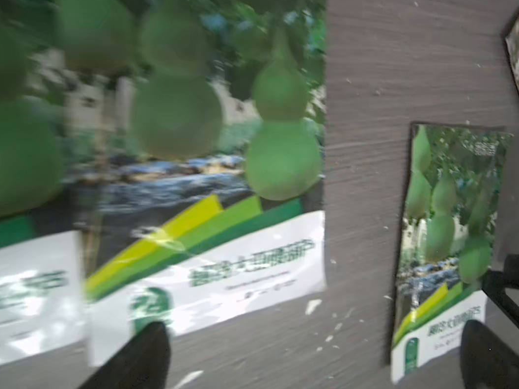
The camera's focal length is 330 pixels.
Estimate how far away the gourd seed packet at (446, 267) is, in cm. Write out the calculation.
True size ≈ 17.5 cm
Opposite edges: (437, 356), (462, 126)
Size in pixels = sqrt((462 - 437)^2 + (356 - 126)^2) = 231 px
Depth = focal length * true size / size in pixels = 330 * 17.5 / 231 = 25.0 cm
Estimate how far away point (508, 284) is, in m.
0.246
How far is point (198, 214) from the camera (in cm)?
15.1
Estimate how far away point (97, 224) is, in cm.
13.1
